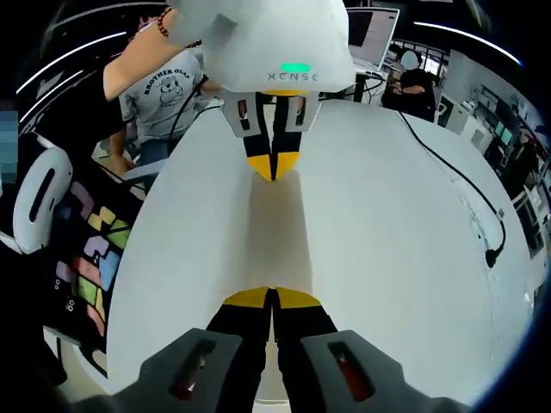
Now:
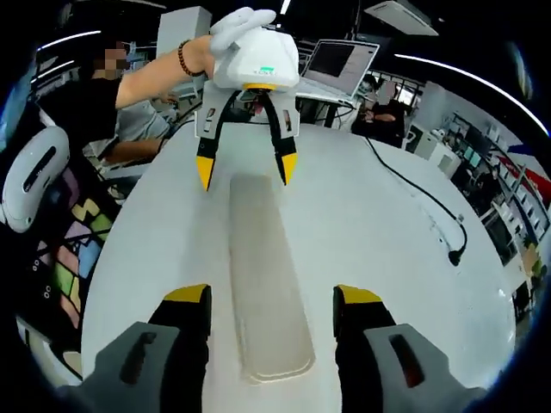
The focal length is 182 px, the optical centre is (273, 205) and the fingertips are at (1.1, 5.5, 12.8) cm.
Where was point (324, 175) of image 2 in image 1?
[356, 160]
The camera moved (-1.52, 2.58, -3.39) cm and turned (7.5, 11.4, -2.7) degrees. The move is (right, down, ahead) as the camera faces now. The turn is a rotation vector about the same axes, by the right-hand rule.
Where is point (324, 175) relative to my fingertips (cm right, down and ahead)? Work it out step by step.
In image 1: (356, 160)
Lens distortion: too large to triangulate
Depth ~ 33.9 cm
Right of the camera ~ 9.9 cm
Down from the camera ~ -5.9 cm
Offset = (right, down, depth) - fingertips = (9.9, -5.9, 33.9) - (1.1, 5.5, 12.8) = (8.8, -11.4, 21.1) cm
Would closing now pinch that exact spot? no
